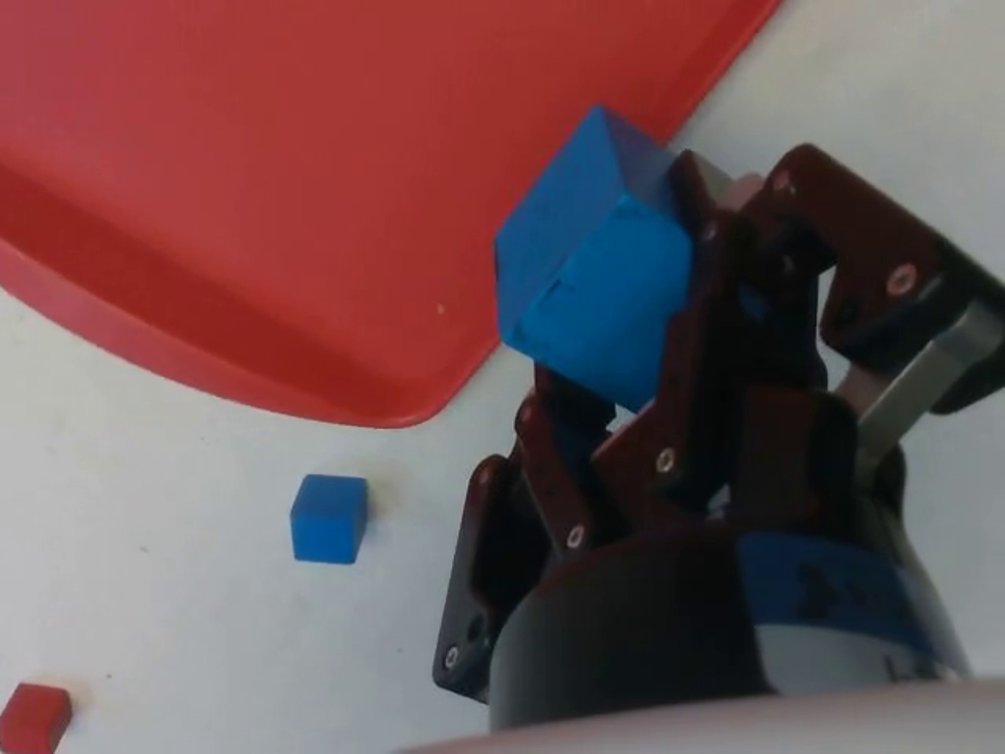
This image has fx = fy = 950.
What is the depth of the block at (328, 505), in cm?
42.5
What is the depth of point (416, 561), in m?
0.473
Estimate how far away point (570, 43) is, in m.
0.315
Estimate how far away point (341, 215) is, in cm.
35.9
